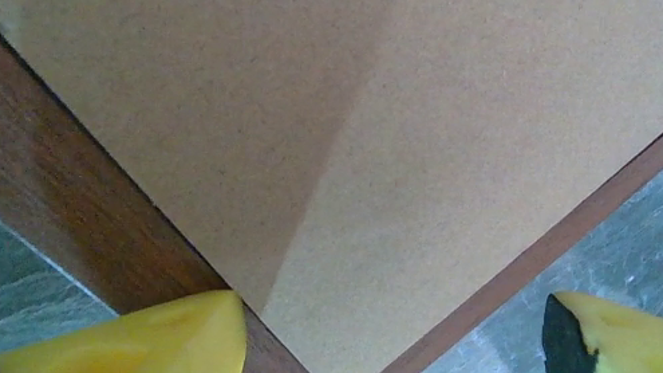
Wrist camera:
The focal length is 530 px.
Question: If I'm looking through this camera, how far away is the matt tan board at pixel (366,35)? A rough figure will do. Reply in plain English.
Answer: About 85mm.

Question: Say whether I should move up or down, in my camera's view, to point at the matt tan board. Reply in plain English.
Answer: Up in the wrist-cam view.

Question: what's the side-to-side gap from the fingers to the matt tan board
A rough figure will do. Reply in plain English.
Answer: 5mm left, roughly.

